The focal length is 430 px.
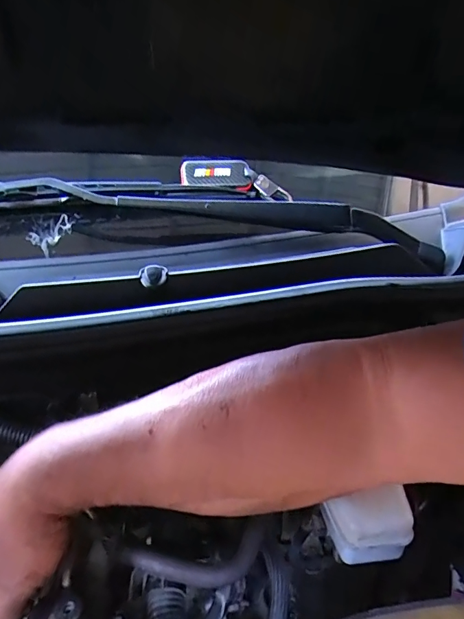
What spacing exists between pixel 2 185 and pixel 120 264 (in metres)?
0.140

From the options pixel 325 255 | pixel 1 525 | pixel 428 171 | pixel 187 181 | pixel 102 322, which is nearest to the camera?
pixel 1 525

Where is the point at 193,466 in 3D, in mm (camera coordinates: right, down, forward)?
(-24, 97, 263)

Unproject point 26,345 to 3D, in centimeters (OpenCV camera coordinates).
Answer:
(-16.3, 2.9, 33.7)

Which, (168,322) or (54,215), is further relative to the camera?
(54,215)

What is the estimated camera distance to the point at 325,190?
1.728ft

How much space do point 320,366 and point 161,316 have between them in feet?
0.500

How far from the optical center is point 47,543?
0.889 feet

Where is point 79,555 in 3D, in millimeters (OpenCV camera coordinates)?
(-145, 233, 404)

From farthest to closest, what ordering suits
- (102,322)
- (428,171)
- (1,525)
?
(428,171)
(102,322)
(1,525)

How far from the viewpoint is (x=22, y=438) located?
1.301ft

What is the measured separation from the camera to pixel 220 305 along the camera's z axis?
369 millimetres

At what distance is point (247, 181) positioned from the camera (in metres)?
0.496

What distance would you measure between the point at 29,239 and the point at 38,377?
16.3 cm

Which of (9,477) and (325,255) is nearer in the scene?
(9,477)

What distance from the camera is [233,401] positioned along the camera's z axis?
0.261m

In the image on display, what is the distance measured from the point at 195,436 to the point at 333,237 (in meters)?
0.312

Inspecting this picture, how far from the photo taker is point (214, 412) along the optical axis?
262 mm

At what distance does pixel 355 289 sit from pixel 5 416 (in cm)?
34.8

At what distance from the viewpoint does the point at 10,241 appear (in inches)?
18.96

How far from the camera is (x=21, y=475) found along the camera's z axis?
0.267 m

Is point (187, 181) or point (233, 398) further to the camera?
point (187, 181)

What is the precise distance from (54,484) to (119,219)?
31.8 centimetres
